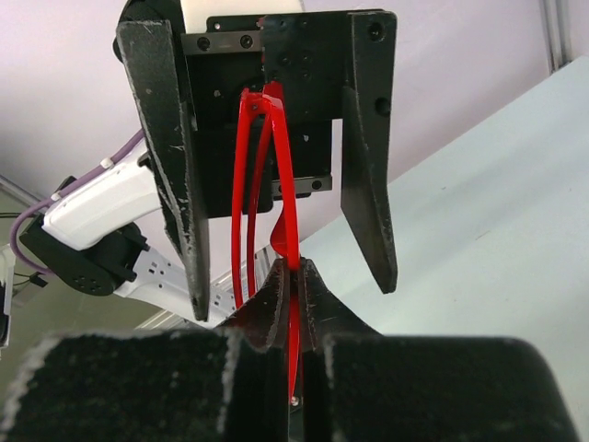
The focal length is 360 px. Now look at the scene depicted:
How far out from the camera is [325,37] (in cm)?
17.2

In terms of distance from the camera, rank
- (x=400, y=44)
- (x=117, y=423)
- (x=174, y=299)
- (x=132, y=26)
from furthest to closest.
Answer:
1. (x=400, y=44)
2. (x=174, y=299)
3. (x=132, y=26)
4. (x=117, y=423)

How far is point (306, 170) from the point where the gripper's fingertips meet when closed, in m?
0.08

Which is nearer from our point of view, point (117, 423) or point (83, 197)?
point (117, 423)

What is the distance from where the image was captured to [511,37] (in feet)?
2.39

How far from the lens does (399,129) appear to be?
2.619 ft

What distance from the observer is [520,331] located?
1.576 ft

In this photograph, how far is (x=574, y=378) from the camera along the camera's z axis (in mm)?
419

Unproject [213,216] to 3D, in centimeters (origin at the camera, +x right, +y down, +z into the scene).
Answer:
(-5.0, -0.4, 21.2)

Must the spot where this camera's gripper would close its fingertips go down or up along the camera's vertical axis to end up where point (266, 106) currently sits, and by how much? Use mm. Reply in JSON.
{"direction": "up", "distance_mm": 61}

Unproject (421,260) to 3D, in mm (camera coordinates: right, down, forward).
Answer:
(219, 65, 638)

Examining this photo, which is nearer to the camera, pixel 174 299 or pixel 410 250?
pixel 174 299

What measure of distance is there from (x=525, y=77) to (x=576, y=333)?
1.953 ft

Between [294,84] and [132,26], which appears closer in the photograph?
[132,26]

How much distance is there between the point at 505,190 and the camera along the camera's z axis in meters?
0.63

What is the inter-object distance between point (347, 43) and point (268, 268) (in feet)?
2.35

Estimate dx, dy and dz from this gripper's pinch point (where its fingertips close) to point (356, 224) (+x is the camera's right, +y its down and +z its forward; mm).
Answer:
(29, -17, 26)

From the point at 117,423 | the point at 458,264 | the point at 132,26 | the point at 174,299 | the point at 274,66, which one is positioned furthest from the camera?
the point at 458,264

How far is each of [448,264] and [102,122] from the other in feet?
2.19

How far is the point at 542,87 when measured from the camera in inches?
28.56

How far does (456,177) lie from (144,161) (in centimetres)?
59.0

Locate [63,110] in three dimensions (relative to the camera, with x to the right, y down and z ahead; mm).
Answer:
(-417, -202, 633)

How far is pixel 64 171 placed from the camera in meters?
0.70

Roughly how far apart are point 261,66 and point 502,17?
0.74 m

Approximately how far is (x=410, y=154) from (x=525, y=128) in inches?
9.20

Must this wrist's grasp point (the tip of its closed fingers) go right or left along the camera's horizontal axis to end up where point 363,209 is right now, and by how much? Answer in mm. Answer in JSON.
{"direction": "right", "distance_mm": 31}

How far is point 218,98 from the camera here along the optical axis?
19.2cm
